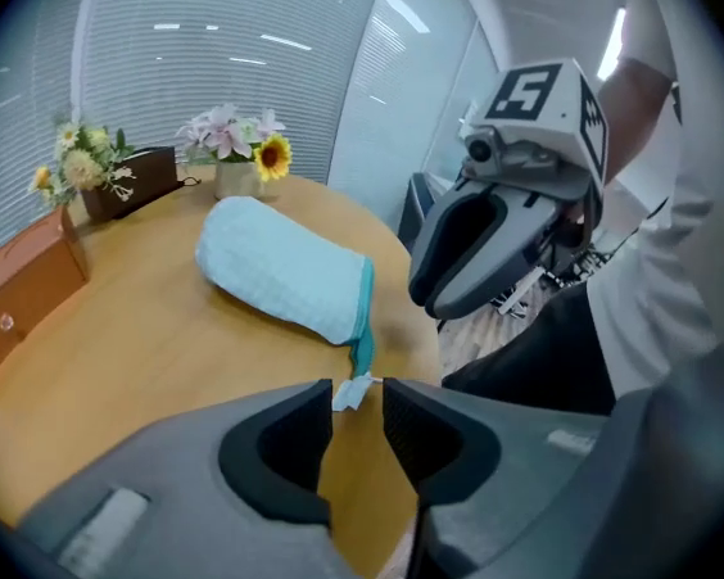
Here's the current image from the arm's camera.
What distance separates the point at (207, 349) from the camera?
Roughly 13.3 centimeters
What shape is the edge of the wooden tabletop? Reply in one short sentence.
The tabletop has a rounded, curved edge.
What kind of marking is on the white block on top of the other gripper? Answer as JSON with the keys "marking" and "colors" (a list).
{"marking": "square fiducial marker", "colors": ["black", "white"]}
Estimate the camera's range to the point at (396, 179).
Roughly 151.0 centimeters
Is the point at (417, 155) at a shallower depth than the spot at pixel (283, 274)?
No
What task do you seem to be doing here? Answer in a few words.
Handling a light blue cloth mitt
